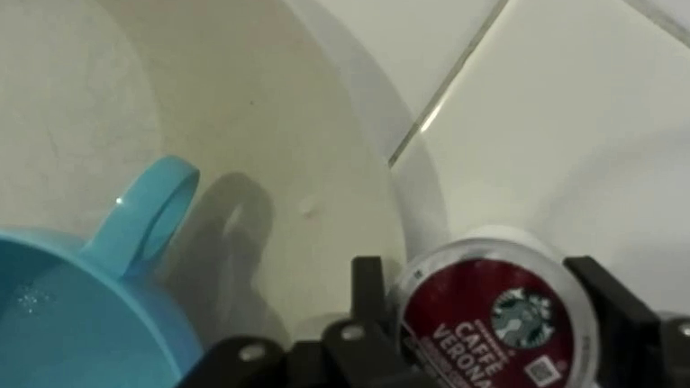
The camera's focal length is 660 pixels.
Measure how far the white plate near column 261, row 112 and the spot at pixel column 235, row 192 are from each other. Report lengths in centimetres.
About 2.6 centimetres, straight-line.

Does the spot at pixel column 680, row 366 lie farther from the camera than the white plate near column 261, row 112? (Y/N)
N.

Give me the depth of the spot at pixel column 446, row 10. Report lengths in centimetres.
The depth is 18.7 centimetres.

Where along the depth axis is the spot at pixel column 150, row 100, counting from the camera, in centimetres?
19.2 centimetres, roughly.

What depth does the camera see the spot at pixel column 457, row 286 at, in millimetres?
Roughly 155 millimetres.

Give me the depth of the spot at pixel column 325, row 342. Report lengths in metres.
The camera is 0.122 metres from the spot at pixel column 325, row 342.

